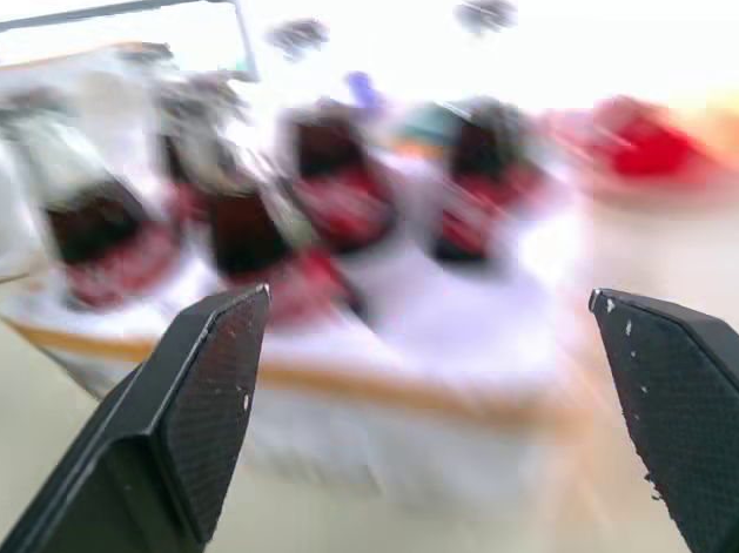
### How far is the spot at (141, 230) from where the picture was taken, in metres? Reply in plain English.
In this image, the depth of the spot at (141, 230) is roughly 0.216 m.

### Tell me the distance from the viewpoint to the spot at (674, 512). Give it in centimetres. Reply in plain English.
Measured from the camera, the spot at (674, 512) is 7.4 cm away.

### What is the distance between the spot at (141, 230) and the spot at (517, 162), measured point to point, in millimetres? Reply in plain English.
The direct distance between the spot at (141, 230) and the spot at (517, 162) works out to 182 mm.

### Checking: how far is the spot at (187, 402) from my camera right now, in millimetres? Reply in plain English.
The z-distance from the camera to the spot at (187, 402) is 63 mm.

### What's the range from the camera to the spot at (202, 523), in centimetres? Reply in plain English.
The distance between the lens and the spot at (202, 523) is 6.6 cm.

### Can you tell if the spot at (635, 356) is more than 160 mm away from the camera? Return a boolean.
false

